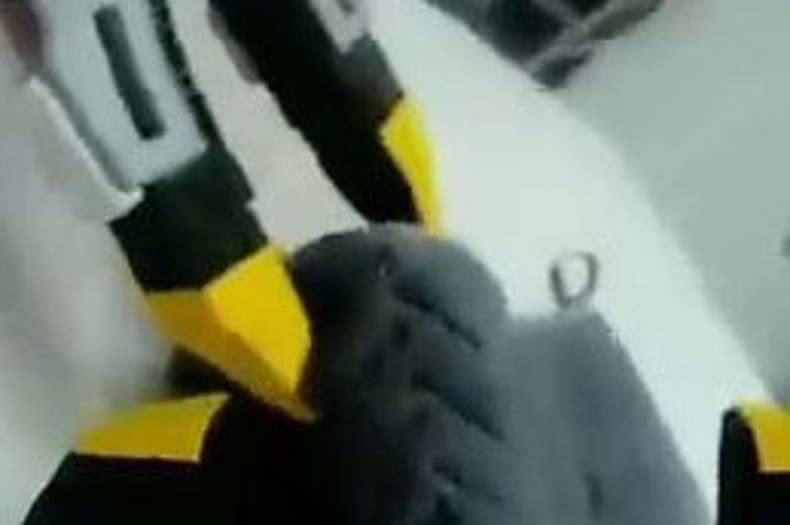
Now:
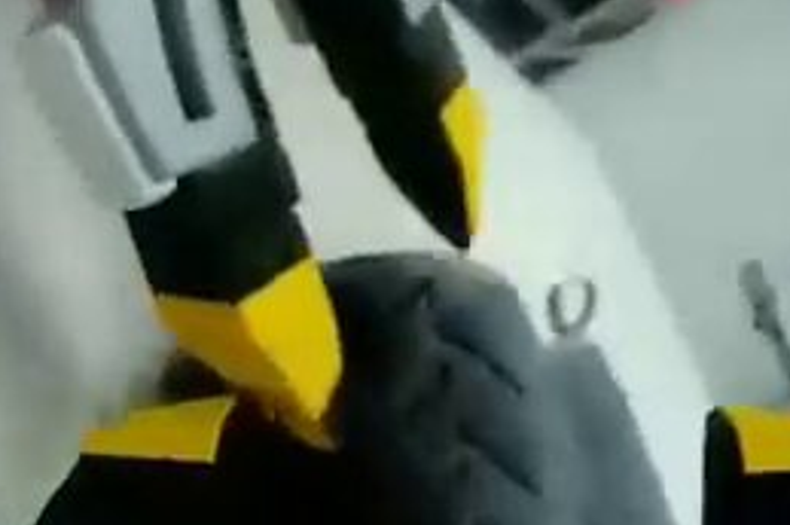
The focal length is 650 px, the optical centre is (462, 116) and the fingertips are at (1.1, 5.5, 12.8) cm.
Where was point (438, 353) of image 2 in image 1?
[395, 313]
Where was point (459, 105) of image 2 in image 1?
[398, 121]
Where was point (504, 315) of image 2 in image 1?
[462, 277]
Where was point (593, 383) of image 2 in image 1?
[596, 351]
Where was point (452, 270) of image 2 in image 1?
[411, 239]
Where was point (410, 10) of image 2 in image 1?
[338, 40]
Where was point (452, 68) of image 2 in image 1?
[388, 88]
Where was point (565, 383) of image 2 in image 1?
[564, 350]
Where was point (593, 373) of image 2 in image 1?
[596, 342]
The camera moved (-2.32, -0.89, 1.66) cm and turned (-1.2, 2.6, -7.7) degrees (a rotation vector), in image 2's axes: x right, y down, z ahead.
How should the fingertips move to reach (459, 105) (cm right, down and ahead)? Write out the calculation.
Match in image 1: (398, 121)
Lens distortion: small
Without the rotation = (398, 121) rotated by (1.2, -2.6, 7.7) degrees = (369, 97)
Parallax in x = 369 - 459 = -90 px
Pixels from centre = 369 - 462 = -93 px
Depth = (focal length * move right - pixels from centre * move ahead) / parallax = (650 * (-2.32) - (-93) * 1.66) / (-90) = (-1508 - (-154.38)) / (-90) = -1353.62 / (-90) = 15.0 cm
Right of the camera = (x - centre x) * depth / focal length = (459 - 462) * 15.0 / 650 = -0.1 cm
Down from the camera = (y - centre y) * depth / focal length = (105 - 116) * 15.0 / 650 = -0.3 cm
From the fingertips = (right, down, depth) - fingertips = (-0.1, -0.3, 15.0) - (1.1, 5.5, 12.8) = (-1.2, -5.8, 2.2) cm
Between the fingers? no
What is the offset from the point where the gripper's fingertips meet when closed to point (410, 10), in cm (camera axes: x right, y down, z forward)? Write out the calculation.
Match in image 1: (338, 40)
Lens distortion: small
Without the rotation = (338, 40) rotated by (1.2, -2.6, 7.7) degrees = (319, 7)
Parallax in x = 319 - 410 = -91 px
Pixels from centre = 319 - 462 = -143 px
Depth = (focal length * move right - pixels from centre * move ahead) / parallax = (650 * (-2.32) - (-143) * 1.66) / (-91) = (-1508 - (-237.38)) / (-91) = -1270.62 / (-91) = 14.0 cm
Right of the camera = (x - centre x) * depth / focal length = (410 - 462) * 14.0 / 650 = -1.1 cm
Down from the camera = (y - centre y) * depth / focal length = (10 - 116) * 14.0 / 650 = -2.3 cm
From the fingertips = (right, down, depth) - fingertips = (-1.1, -2.3, 14.0) - (1.1, 5.5, 12.8) = (-2.2, -7.8, 1.2) cm
Between the fingers? no
